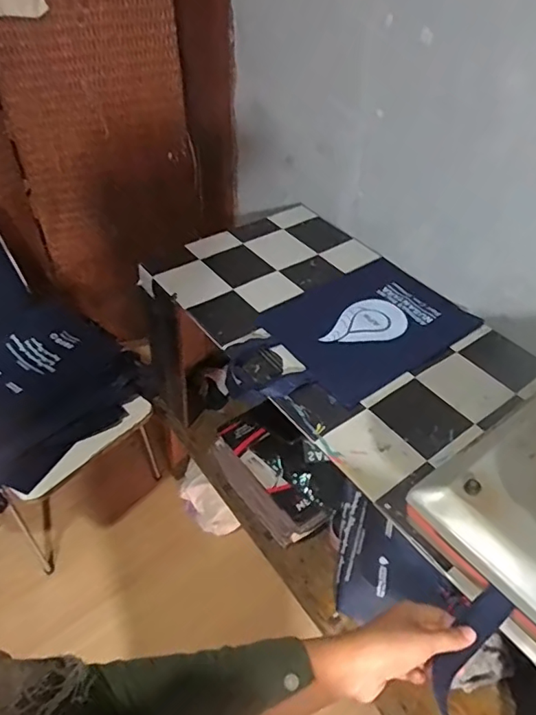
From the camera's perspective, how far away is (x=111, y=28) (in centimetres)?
149.8

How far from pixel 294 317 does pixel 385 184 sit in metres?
0.502

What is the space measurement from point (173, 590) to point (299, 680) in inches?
49.40

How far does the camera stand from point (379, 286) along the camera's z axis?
1210 mm

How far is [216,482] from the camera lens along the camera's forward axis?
138.2cm

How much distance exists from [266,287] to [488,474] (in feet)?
2.302

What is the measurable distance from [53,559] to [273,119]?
149.9 cm

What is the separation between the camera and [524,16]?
0.938 m

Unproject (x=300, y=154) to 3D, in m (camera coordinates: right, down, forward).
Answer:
(0.098, -0.611, 1.560)

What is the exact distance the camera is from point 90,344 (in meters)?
1.427

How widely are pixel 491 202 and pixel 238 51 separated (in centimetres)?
98.8

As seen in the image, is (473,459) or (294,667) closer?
(294,667)

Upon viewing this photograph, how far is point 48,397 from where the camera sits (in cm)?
132.5

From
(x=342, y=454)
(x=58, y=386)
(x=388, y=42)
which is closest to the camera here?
(x=342, y=454)

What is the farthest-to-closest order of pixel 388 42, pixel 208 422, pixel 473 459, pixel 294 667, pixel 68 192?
1. pixel 68 192
2. pixel 208 422
3. pixel 388 42
4. pixel 473 459
5. pixel 294 667

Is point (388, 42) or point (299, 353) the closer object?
point (299, 353)

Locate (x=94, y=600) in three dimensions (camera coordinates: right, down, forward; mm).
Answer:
(-505, 707, 1509)

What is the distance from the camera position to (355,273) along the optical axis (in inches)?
48.49

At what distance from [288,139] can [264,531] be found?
1.134 m

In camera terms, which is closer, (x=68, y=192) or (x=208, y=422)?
(x=208, y=422)

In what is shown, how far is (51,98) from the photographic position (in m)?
1.534

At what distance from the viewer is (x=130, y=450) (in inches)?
71.15

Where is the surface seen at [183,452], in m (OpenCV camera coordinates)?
(-0.269, 0.301, 1.642)
